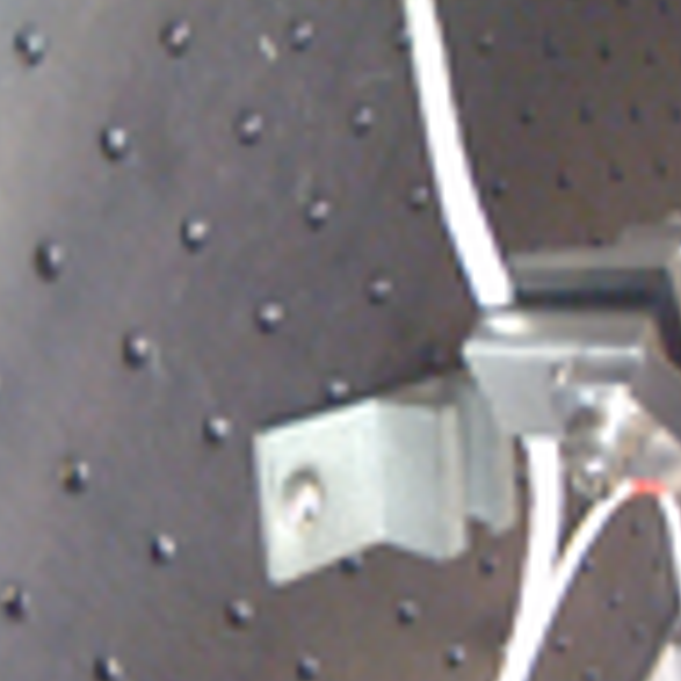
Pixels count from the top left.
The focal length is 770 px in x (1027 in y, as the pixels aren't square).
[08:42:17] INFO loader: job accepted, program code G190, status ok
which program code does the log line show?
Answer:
the log line shows program code G190.
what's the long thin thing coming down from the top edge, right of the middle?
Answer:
a white cable
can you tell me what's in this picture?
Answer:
a metal bracket and clamp-like fitting with white cables running through it, in front of a dark surface covered in rows of small bumps or holes.
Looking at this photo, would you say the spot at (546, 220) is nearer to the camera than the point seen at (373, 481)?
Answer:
no
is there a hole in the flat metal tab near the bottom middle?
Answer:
yes, there is
